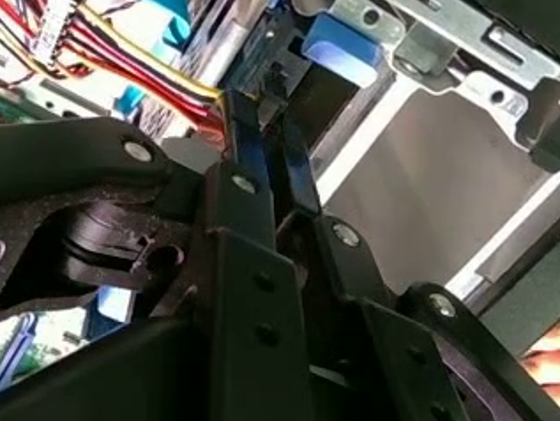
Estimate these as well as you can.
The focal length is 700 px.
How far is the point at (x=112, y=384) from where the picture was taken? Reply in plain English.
From the lens, the point at (x=112, y=384) is about 76 mm away.

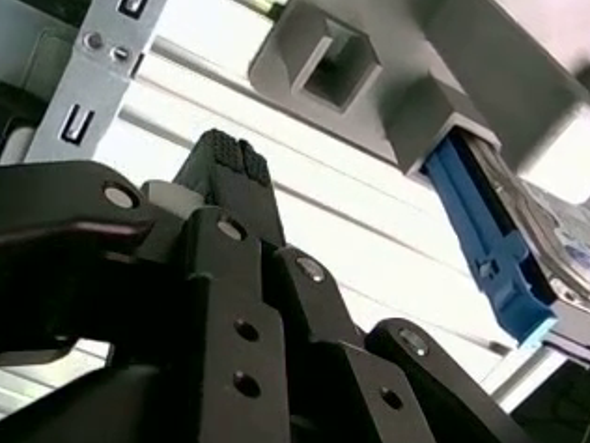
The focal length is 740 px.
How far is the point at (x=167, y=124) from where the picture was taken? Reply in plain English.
From the lens, the point at (x=167, y=124) is about 375 mm away.

